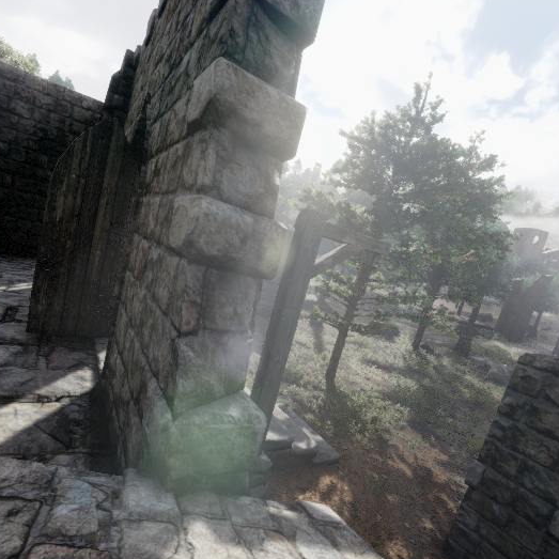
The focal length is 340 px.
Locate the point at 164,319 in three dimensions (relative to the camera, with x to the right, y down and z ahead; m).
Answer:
(-0.90, 0.31, 2.59)

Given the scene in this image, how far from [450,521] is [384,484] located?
4.25 ft

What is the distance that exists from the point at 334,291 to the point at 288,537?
1094 cm

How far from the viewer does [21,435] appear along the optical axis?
326cm

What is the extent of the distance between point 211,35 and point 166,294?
2.09 meters

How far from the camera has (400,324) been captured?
30.8 metres

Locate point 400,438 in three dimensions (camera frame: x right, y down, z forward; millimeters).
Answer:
(3296, 4392, 9372)

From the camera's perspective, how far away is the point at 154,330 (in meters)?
2.77

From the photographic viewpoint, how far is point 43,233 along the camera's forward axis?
17.0 ft

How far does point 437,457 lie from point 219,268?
9235 millimetres

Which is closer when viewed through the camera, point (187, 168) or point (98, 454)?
point (187, 168)

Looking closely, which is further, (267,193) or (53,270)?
(53,270)

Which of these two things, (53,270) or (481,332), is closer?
(53,270)

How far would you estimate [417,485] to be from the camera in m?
7.46

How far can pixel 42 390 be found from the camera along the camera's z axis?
413 centimetres

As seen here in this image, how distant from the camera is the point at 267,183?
279 centimetres

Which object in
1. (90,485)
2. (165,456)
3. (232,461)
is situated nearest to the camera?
(90,485)

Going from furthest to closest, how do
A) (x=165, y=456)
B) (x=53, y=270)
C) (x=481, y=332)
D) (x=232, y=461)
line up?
1. (x=481, y=332)
2. (x=53, y=270)
3. (x=232, y=461)
4. (x=165, y=456)

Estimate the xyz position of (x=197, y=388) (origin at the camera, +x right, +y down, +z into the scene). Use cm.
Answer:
(-57, 75, 229)

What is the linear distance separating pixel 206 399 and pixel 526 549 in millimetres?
5807

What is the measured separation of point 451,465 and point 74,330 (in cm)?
938

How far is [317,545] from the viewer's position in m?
2.01

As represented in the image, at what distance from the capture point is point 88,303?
5.80 m
